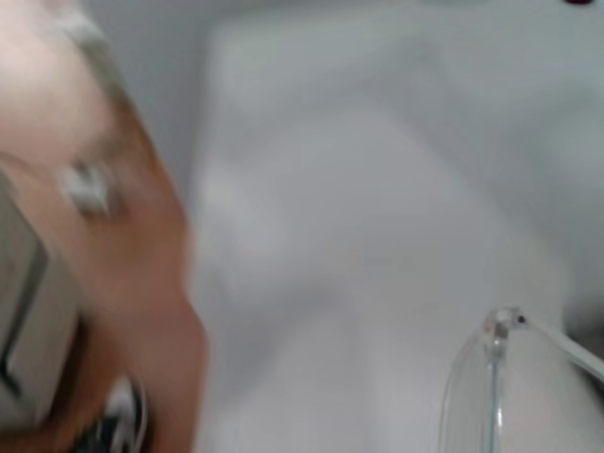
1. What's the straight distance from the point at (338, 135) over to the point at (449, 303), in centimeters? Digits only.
17.5
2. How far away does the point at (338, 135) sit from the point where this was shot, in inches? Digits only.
17.9
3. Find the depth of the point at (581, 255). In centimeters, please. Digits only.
34.9
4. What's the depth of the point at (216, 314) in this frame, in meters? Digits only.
0.361
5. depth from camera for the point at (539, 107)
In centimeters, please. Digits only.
43.7
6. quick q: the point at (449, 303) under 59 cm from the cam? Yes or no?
yes
